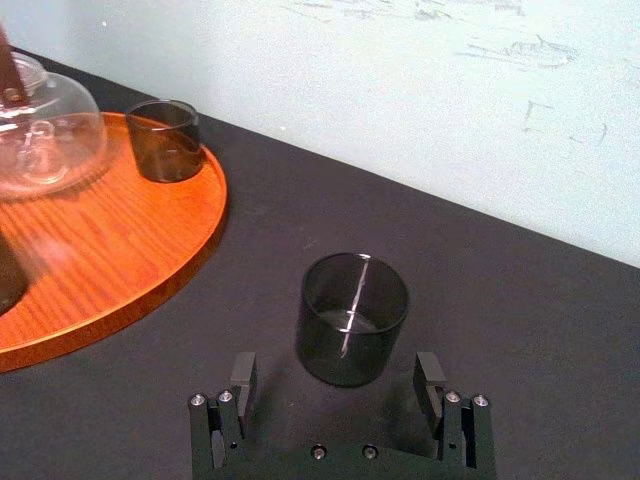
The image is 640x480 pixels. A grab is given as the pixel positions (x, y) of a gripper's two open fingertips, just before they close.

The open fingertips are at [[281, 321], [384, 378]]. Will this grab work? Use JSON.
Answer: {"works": true}

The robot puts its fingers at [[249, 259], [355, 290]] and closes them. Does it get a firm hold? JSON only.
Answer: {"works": false, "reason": "finger_hits_object"}

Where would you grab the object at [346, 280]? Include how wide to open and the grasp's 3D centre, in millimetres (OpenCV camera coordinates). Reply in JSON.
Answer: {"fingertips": [[284, 303], [415, 337]], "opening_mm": 86, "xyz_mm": [17, 48, 253]}

